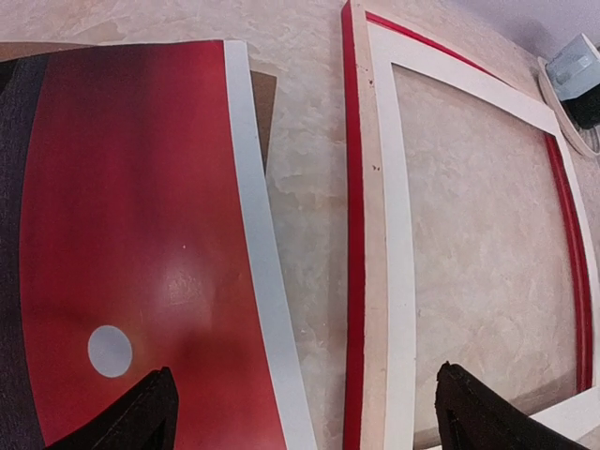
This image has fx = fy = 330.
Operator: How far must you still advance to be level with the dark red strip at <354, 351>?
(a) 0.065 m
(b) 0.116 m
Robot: a
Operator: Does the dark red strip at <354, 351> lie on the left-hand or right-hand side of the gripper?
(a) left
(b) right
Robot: b
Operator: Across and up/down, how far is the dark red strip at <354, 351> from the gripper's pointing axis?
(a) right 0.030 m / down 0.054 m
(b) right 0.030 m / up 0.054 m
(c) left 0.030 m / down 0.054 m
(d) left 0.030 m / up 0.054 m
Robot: a
